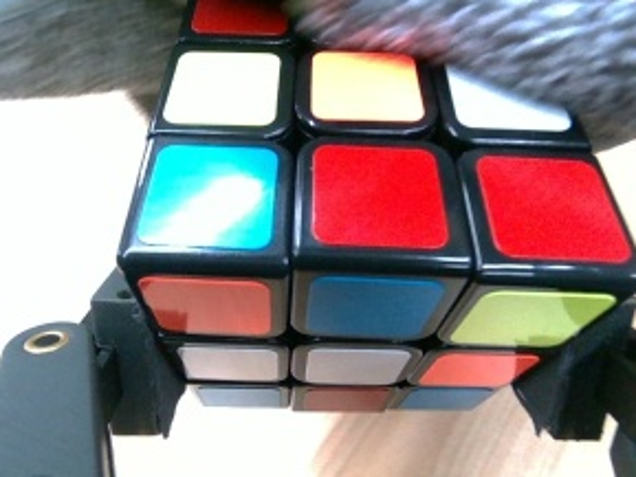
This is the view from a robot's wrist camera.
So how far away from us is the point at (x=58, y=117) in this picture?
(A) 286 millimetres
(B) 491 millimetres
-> (A)
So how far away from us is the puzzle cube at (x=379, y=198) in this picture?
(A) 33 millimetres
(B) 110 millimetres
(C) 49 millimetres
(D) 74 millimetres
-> (C)
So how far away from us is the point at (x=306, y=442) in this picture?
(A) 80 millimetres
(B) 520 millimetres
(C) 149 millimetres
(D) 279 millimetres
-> (C)
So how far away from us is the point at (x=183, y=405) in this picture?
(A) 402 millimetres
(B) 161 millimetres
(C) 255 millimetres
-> (B)
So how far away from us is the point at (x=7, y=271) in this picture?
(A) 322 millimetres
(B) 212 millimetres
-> (B)
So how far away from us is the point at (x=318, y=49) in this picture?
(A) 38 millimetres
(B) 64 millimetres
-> (B)
